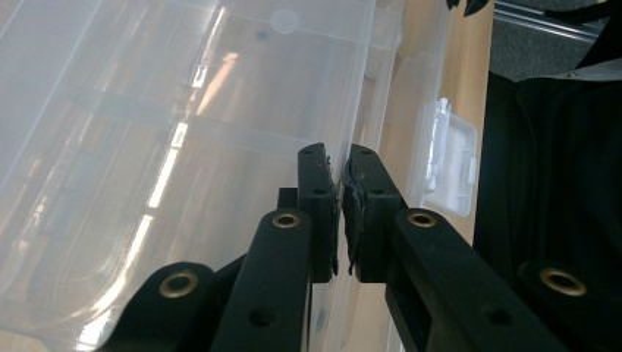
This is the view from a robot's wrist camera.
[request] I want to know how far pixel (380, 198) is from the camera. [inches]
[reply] I'd estimate 3.2 inches.
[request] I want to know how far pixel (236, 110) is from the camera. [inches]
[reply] I'd estimate 8.1 inches.
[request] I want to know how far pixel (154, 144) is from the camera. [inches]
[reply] I'd estimate 7.6 inches.
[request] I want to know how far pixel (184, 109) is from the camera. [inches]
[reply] I'd estimate 8.0 inches.
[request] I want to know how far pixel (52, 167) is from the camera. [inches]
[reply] I'd estimate 7.2 inches.
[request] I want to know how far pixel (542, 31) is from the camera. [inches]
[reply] I'd estimate 40.7 inches.
